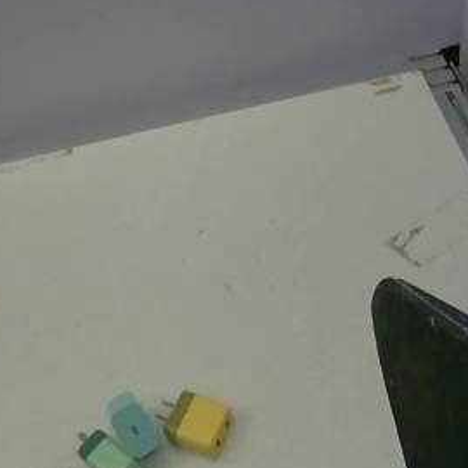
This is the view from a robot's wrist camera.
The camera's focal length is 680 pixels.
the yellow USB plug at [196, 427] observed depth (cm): 55
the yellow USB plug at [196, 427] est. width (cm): 5
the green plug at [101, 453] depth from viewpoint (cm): 54
